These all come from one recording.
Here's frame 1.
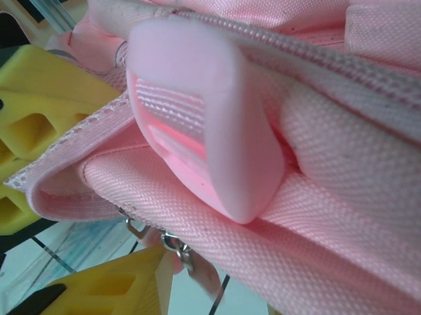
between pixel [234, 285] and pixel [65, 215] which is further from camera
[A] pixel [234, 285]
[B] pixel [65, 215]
[A]
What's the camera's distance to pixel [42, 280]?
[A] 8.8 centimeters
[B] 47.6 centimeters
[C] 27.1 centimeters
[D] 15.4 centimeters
[C]
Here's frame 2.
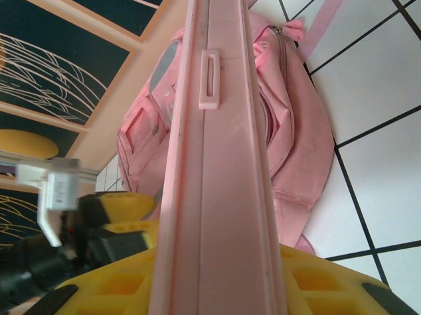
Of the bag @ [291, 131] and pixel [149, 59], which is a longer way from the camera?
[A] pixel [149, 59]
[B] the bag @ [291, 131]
[A]
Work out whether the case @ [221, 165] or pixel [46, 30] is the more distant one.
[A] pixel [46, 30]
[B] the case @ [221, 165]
[A]
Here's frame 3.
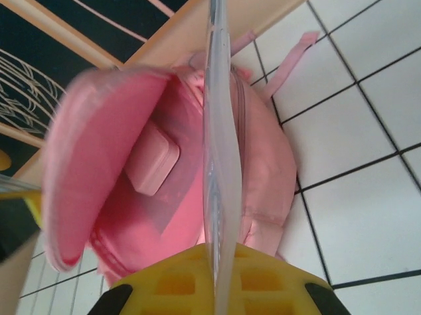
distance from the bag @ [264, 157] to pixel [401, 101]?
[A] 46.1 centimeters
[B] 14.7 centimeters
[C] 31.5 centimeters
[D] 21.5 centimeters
[B]
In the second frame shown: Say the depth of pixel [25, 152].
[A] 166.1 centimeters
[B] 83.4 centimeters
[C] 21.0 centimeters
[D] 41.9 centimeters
[B]
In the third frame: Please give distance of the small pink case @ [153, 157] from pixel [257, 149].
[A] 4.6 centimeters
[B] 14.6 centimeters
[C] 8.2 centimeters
[B]
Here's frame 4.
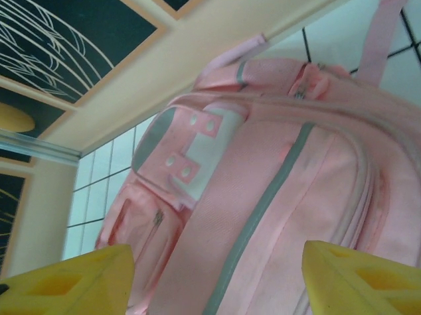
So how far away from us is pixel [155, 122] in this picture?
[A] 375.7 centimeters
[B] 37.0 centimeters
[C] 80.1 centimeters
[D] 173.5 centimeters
[B]
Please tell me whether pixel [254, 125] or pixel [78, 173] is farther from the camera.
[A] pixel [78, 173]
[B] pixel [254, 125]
[A]
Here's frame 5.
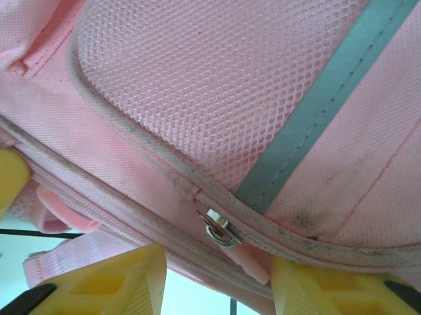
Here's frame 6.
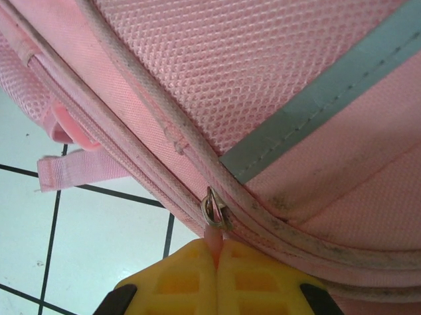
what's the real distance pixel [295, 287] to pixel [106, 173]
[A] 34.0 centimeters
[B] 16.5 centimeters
[B]
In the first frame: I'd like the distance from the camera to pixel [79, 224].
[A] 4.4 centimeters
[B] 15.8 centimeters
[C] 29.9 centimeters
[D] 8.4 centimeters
[C]
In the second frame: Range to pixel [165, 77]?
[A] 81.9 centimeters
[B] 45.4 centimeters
[B]
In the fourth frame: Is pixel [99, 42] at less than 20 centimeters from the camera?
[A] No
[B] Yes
[A]
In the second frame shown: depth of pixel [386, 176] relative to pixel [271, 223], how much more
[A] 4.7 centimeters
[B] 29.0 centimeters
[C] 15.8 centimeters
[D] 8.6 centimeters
[C]
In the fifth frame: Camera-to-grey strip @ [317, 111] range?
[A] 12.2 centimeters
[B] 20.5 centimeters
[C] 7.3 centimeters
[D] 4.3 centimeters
[C]
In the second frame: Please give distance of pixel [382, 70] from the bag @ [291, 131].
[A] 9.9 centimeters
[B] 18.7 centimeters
[A]
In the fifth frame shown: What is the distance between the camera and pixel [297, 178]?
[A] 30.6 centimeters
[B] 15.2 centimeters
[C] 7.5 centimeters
[C]
